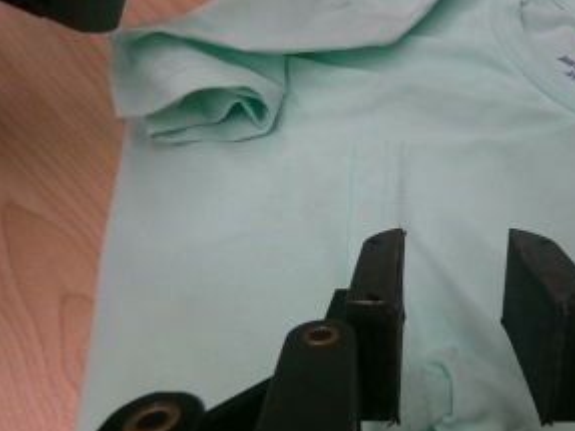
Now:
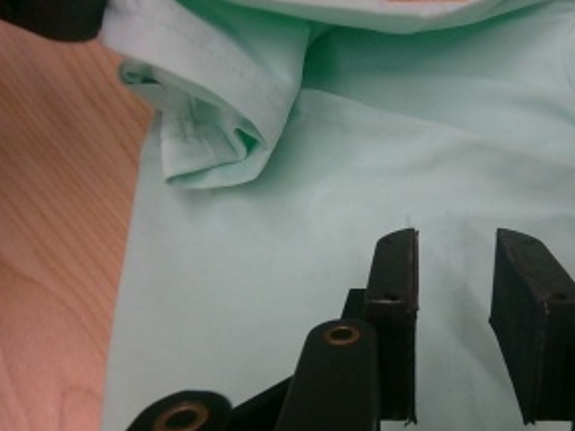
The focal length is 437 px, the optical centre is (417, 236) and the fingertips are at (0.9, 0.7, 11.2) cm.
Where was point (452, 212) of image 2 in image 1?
[391, 142]
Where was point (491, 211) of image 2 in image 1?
[425, 141]
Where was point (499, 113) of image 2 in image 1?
[434, 63]
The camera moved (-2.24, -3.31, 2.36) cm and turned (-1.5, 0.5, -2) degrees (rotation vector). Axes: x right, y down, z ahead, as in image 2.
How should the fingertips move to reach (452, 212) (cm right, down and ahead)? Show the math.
Match in image 1: (391, 142)
Lens distortion: small
Without the rotation = (391, 142) rotated by (1.5, -0.5, 2) degrees = (391, 129)
Parallax in y = 129 - 212 = -83 px
Pixels from centre = 129 - 236 = -107 px
Depth = (focal length * move down - pixels from centre * move ahead) / parallax = (437 * (-3.31) - (-107) * 2.36) / (-83) = (-1446.47 - (-252.52)) / (-83) = -1193.95 / (-83) = 14.4 cm
Right of the camera = (x - centre x) * depth / focal length = (452 - 417) * 14.4 / 437 = 1.2 cm
Down from the camera = (y - centre y) * depth / focal length = (212 - 236) * 14.4 / 437 = -0.8 cm
Offset = (right, down, depth) - fingertips = (1.2, -0.8, 14.4) - (0.9, 0.7, 11.2) = (0.3, -1.5, 3.2) cm
Is that point where the fingertips would close? no
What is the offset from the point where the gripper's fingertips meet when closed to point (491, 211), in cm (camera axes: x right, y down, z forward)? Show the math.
Match in image 1: (425, 141)
Lens distortion: small
Without the rotation = (425, 141) rotated by (1.5, -0.5, 2) degrees = (425, 129)
Parallax in y = 129 - 211 = -82 px
Pixels from centre = 129 - 236 = -107 px
Depth = (focal length * move down - pixels from centre * move ahead) / parallax = (437 * (-3.31) - (-107) * 2.36) / (-82) = (-1446.47 - (-252.52)) / (-82) = -1193.95 / (-82) = 14.6 cm
Right of the camera = (x - centre x) * depth / focal length = (491 - 417) * 14.6 / 437 = 2.5 cm
Down from the camera = (y - centre y) * depth / focal length = (211 - 236) * 14.6 / 437 = -0.8 cm
Offset = (right, down, depth) - fingertips = (2.5, -0.8, 14.6) - (0.9, 0.7, 11.2) = (1.6, -1.5, 3.4) cm
Is that point where the fingertips would close? no
